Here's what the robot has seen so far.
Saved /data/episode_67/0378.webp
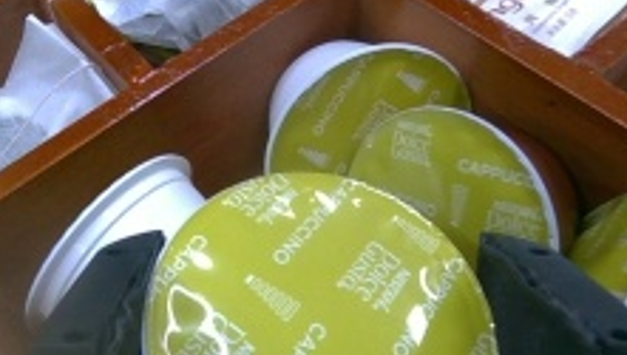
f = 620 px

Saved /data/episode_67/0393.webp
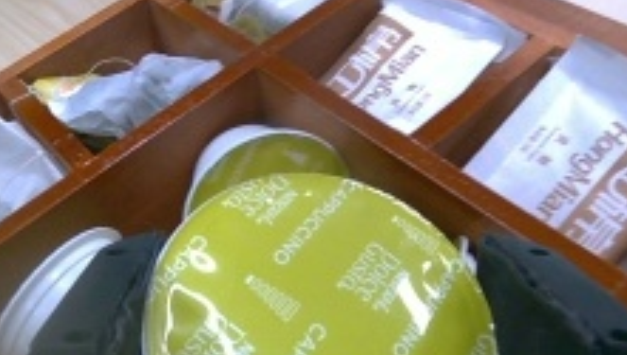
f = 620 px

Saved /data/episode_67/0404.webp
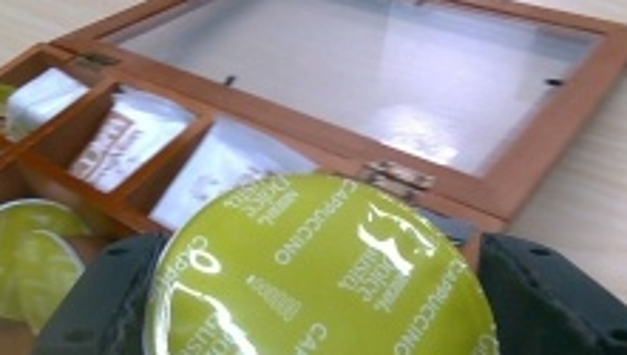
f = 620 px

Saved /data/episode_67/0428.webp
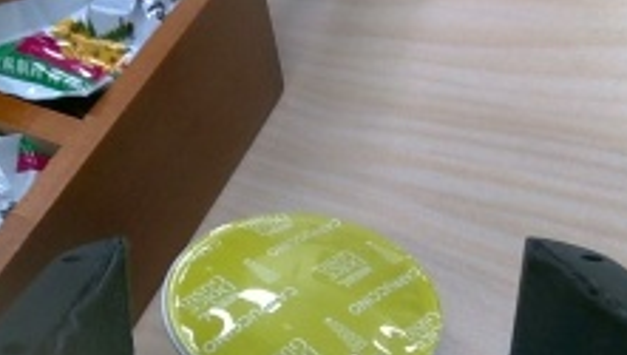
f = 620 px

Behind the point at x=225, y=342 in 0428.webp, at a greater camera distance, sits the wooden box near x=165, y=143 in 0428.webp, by 59 mm.
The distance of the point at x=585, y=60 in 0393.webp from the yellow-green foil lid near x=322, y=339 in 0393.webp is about 132 mm.
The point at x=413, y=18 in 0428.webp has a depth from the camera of 209 mm.
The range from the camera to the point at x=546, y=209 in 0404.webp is 280 mm.
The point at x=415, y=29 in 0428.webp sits 205 mm from the camera.
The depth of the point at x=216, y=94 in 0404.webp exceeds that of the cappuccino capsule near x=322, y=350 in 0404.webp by 203 mm.
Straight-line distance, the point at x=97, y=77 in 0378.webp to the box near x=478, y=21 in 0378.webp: 91 mm.
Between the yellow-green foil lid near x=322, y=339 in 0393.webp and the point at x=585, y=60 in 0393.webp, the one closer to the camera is the yellow-green foil lid near x=322, y=339 in 0393.webp.
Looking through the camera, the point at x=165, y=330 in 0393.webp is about 81 mm away.
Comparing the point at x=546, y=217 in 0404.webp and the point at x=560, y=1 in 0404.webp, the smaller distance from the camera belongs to the point at x=546, y=217 in 0404.webp.
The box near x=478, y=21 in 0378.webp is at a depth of 145 mm.
